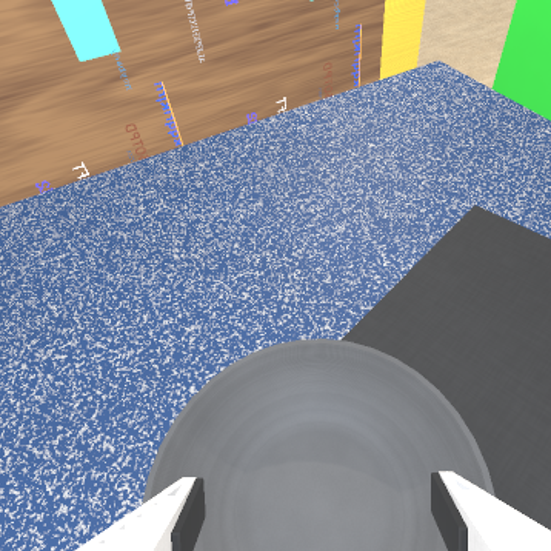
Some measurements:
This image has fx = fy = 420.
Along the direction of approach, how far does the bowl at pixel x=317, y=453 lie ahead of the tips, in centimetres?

9.0 cm.

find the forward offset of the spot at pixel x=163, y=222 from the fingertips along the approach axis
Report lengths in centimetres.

24.3 cm.

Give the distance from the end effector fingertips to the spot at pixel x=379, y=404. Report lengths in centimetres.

10.3 cm.

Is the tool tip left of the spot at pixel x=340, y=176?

Yes.

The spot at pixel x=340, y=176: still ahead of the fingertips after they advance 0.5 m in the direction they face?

No.

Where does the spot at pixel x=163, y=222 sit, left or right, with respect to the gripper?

Left.

